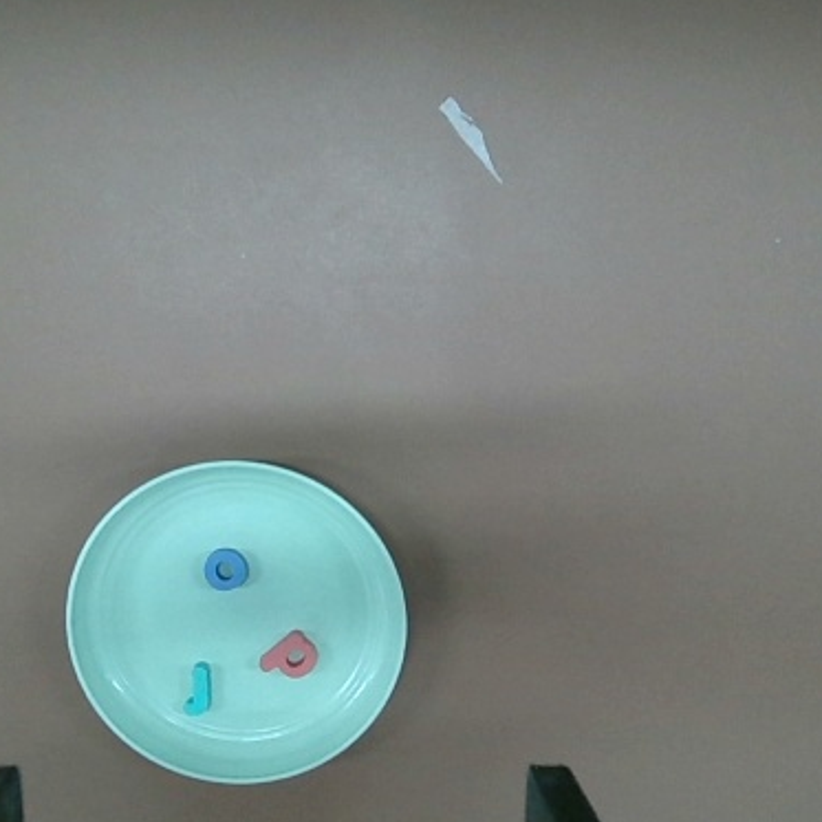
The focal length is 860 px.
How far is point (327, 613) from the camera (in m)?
0.511
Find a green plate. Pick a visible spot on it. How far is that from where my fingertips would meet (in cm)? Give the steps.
Where the fingertips would meet: pixel (277, 784), depth: about 16.4 cm
Green plate: pixel (150, 618), depth: about 51.1 cm
Forward = object depth - fingertip depth = 51.1 - 16.4 = 34.7 cm
Right of the fingertips: about -9.7 cm
Down from the fingertips: about 3.2 cm
Total distance = sqrt(forward^2 + right^2 + down^2) = sqrt(34.7^2 + (-9.7)^2 + 3.2^2) = 36.2 cm
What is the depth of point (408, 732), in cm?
53.1
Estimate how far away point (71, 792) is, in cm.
53.8
